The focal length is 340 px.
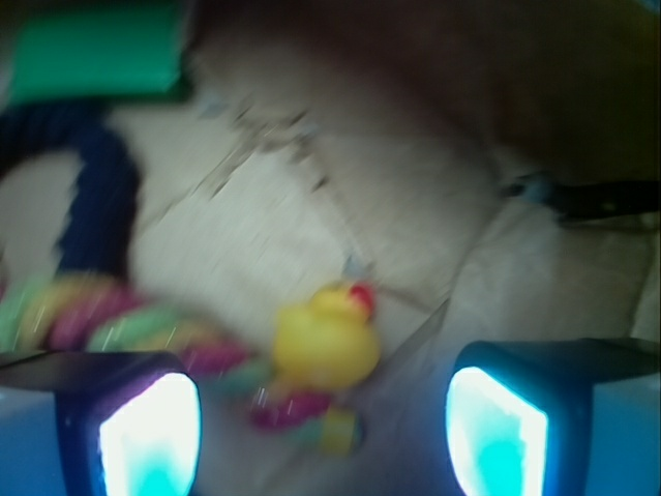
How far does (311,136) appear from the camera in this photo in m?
0.121

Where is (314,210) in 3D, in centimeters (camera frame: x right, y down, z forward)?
(-0.5, -1.3, 11.8)

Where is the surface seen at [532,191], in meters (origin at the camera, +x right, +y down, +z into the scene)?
(0.066, -0.019, 0.111)

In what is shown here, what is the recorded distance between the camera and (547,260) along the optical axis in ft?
0.366

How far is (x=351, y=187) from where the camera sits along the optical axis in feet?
0.391

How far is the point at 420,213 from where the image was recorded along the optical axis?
0.118m

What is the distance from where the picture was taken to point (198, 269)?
0.115m

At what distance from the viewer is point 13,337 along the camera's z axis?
79 mm

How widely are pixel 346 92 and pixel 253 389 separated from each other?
10.4 centimetres

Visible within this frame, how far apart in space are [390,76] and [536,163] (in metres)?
0.059

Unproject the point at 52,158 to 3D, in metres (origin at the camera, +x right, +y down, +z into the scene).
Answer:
(-0.103, -0.033, 0.116)

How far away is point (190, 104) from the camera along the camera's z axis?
12.1 centimetres

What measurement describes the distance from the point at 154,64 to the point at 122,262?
0.222 ft

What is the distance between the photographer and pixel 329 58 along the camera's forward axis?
12.4cm

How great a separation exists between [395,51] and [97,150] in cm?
11.0

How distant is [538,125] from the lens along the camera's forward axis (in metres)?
0.108

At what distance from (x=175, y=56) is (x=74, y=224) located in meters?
0.063
